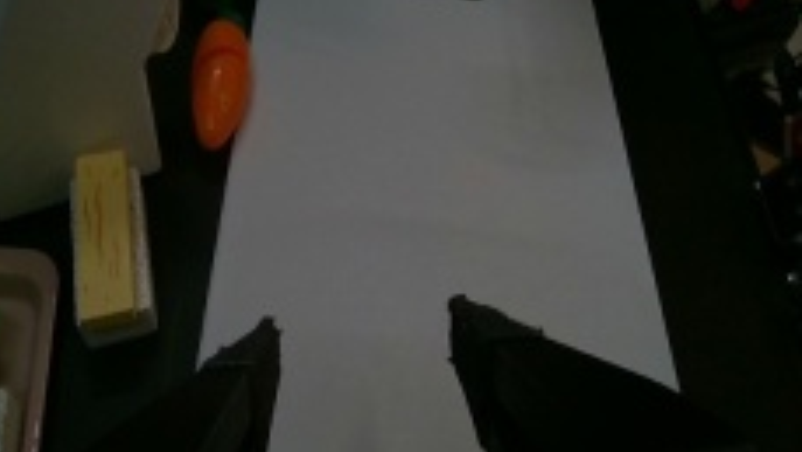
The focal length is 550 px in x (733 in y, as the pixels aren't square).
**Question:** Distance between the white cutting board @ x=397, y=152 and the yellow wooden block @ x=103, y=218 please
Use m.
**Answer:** 0.186

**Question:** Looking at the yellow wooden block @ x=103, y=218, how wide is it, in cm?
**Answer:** 2.8

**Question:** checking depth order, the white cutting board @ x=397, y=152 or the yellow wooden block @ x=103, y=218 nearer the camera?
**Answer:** yellow wooden block

